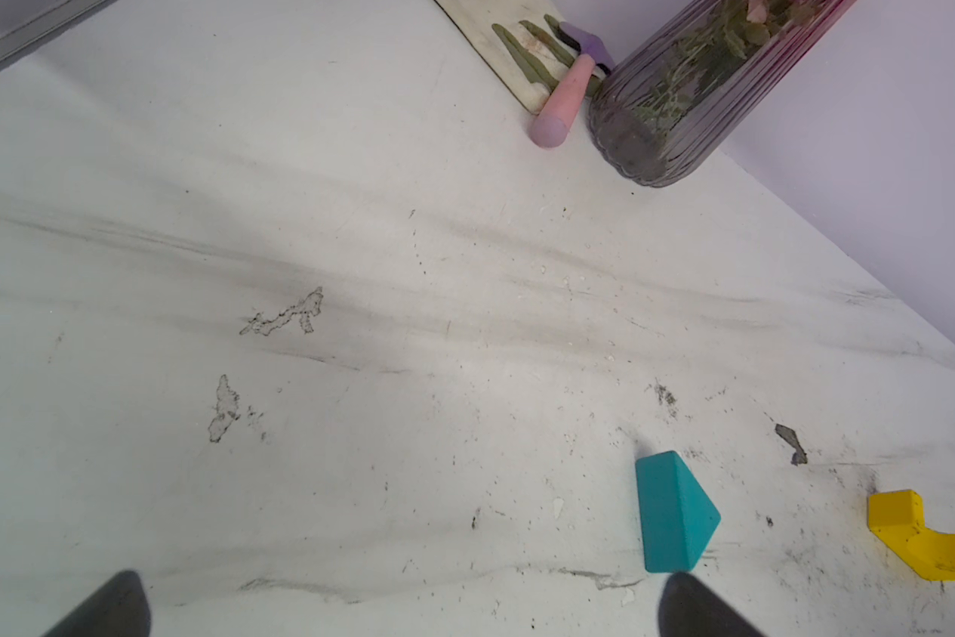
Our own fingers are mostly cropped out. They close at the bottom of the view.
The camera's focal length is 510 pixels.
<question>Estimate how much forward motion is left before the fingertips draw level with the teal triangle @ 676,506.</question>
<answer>about 13.8 centimetres</answer>
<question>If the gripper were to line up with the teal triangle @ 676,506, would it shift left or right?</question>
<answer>right</answer>
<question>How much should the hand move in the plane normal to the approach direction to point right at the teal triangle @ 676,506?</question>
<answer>14.6 centimetres to the right, 12.2 centimetres down</answer>
